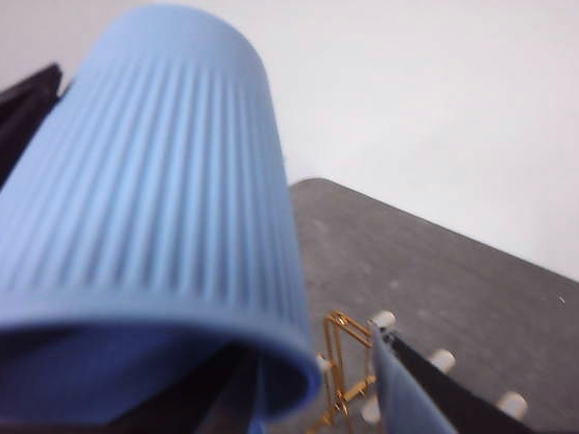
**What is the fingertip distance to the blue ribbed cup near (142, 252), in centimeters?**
About 5.9cm straight-line.

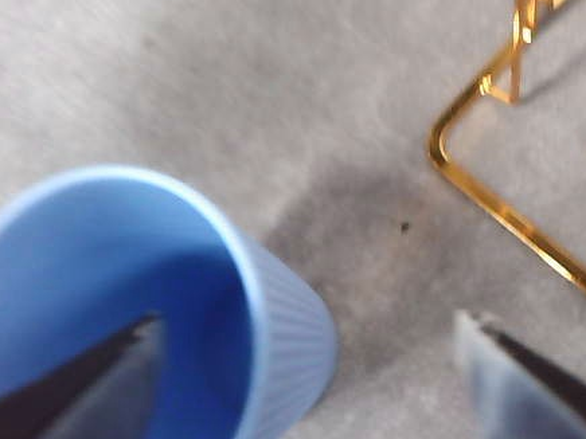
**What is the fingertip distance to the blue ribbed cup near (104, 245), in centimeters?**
About 8.1cm straight-line.

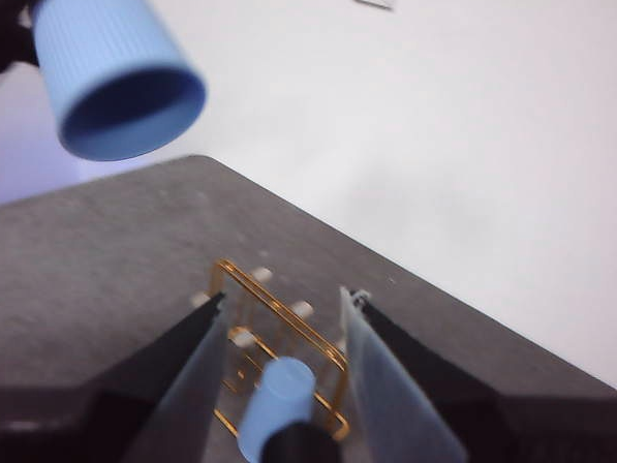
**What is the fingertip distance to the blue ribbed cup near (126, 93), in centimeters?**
About 19.3cm straight-line.

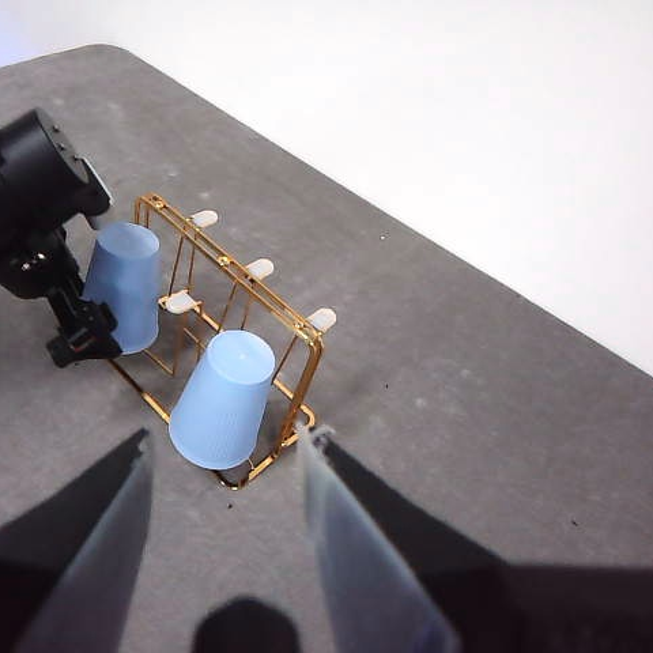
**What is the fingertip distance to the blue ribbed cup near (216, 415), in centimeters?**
About 36.7cm straight-line.

